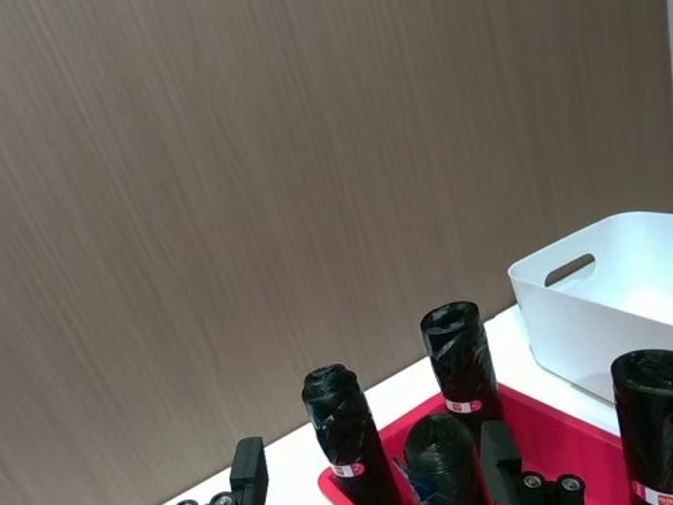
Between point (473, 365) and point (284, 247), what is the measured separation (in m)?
0.254

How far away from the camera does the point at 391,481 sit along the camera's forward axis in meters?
0.391

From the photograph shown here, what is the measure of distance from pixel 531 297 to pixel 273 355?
0.910 ft

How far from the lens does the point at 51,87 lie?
0.459 meters

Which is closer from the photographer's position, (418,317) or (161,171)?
(161,171)

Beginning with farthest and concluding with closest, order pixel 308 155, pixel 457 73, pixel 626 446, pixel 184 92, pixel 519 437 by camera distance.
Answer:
pixel 457 73, pixel 308 155, pixel 184 92, pixel 519 437, pixel 626 446

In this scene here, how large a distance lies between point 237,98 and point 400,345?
342mm

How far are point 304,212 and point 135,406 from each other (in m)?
0.259

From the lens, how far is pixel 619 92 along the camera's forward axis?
74.1cm

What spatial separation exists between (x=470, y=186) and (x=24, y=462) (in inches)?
22.04

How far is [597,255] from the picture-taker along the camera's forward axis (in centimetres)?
60.0

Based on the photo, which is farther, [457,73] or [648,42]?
[648,42]

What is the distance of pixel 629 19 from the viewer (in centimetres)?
72.7

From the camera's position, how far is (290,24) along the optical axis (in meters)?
0.537

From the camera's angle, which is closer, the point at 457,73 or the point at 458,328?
the point at 458,328

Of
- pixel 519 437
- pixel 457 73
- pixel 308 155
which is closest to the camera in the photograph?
pixel 519 437

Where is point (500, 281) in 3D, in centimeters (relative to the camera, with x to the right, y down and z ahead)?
(22.0, 3.9, 70.2)

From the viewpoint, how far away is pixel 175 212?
51.5 cm

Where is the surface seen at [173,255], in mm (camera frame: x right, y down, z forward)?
(-158, 4, 520)

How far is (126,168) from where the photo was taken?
492mm

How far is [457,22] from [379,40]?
0.108 m

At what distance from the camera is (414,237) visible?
0.634 metres

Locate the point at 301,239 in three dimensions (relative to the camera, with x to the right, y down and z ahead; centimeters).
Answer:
(-3.7, -1.3, 57.3)
